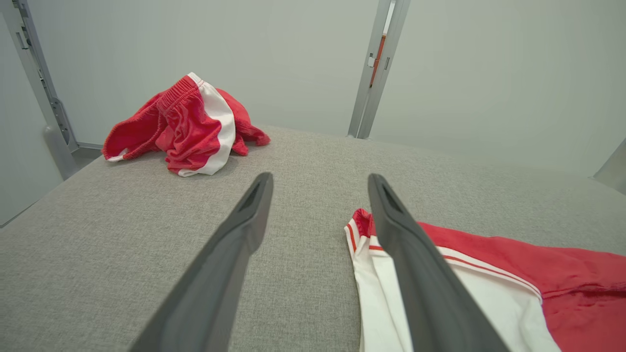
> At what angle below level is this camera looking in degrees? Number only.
38
